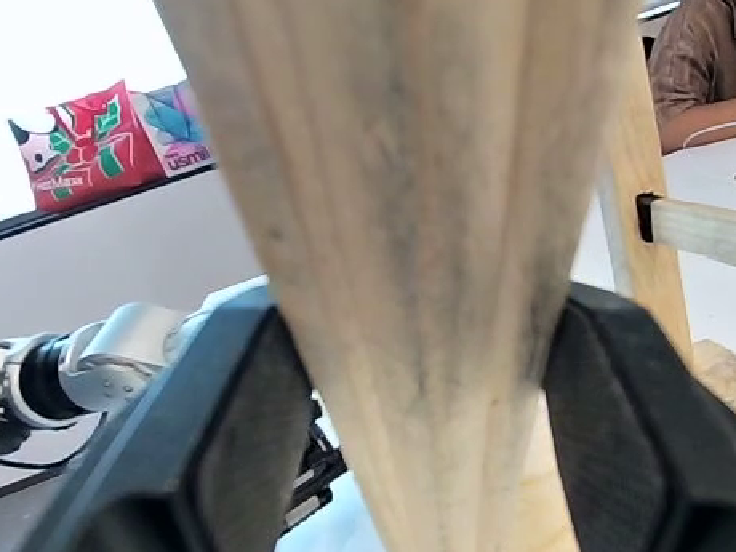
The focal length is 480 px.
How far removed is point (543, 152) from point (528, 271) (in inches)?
0.68

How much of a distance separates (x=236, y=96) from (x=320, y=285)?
0.026 meters

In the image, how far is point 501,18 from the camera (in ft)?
0.161

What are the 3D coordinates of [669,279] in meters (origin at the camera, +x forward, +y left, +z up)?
(0.271, -0.177, -0.002)

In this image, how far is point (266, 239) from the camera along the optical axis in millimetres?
65

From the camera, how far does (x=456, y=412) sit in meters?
0.087

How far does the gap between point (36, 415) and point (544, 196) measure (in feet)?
1.277

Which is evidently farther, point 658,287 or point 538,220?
point 658,287

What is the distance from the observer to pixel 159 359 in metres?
0.314

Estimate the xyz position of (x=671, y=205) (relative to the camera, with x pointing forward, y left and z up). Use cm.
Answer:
(24.2, -15.9, 3.7)

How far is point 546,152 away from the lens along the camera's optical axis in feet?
0.192

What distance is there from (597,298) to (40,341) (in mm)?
389

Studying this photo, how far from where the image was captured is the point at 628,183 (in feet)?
0.860

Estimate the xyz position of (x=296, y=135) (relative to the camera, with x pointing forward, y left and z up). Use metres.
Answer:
(0.057, 0.008, 0.016)

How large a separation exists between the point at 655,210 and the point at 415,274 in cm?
24.0

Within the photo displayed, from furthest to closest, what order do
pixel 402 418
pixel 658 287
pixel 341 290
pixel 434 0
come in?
pixel 658 287 > pixel 402 418 > pixel 341 290 > pixel 434 0

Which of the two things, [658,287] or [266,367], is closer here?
[266,367]

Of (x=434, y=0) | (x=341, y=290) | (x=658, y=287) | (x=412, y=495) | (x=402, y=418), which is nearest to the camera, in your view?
(x=434, y=0)

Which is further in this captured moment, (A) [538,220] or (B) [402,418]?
(B) [402,418]

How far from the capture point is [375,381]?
0.082 meters

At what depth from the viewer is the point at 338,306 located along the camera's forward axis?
0.233 feet

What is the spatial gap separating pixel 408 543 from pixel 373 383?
8.3 centimetres

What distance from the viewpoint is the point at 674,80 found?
89.9 centimetres
